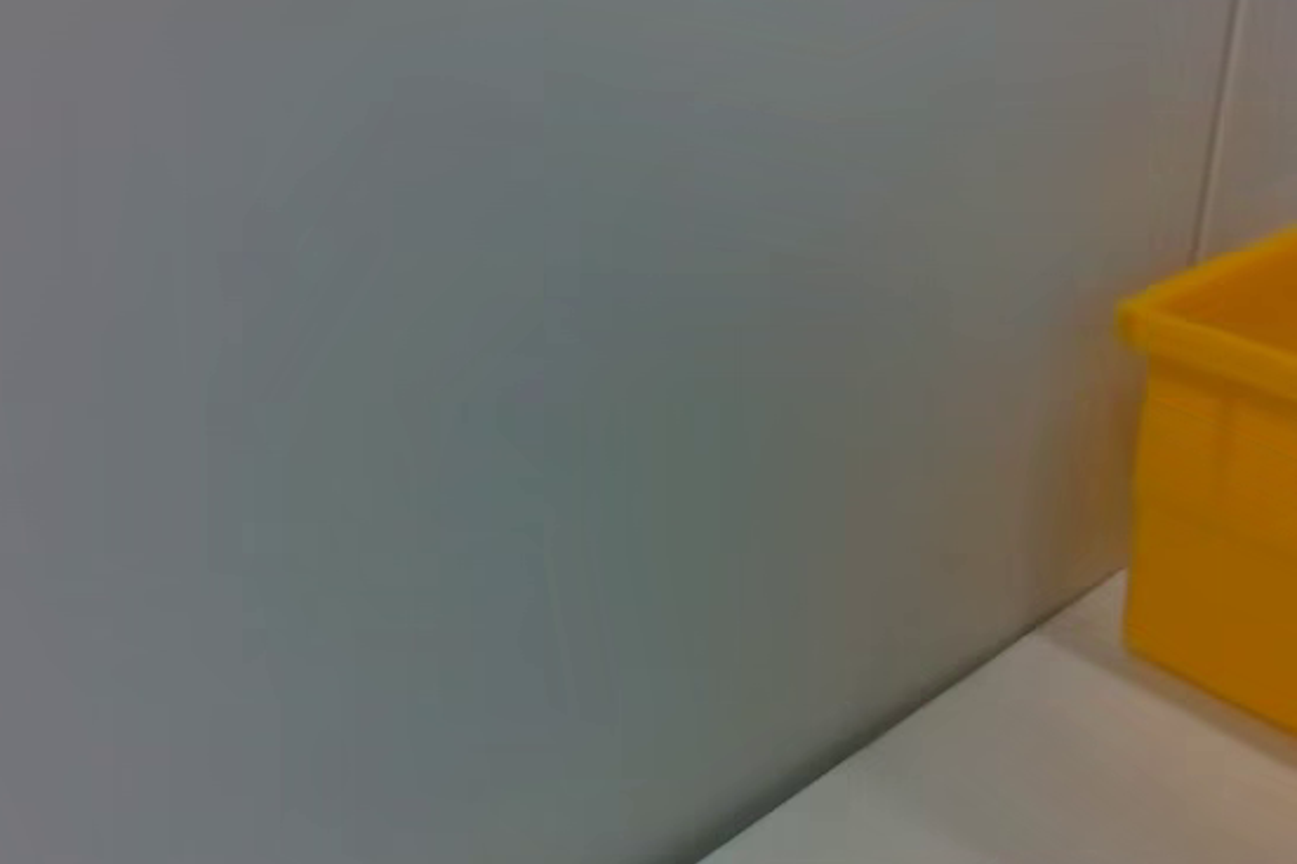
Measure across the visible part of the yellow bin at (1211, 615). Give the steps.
Actual size ≈ 12.5 cm
Opposite edges: (1208, 262), (1208, 688)
Size in the image = 688 − 262 = 426 px
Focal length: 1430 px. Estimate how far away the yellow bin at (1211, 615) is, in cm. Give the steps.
Distance = focal length × actual size ÷ size in the image = 1430 × 12.5 ÷ 426 = 42.0 cm
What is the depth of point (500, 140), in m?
0.268
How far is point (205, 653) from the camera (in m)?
0.274
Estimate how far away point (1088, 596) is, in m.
0.482
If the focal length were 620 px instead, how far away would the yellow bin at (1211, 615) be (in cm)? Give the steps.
Distance = focal length × actual size ÷ size in the image = 620 × 12.5 ÷ 426 = 18.2 cm
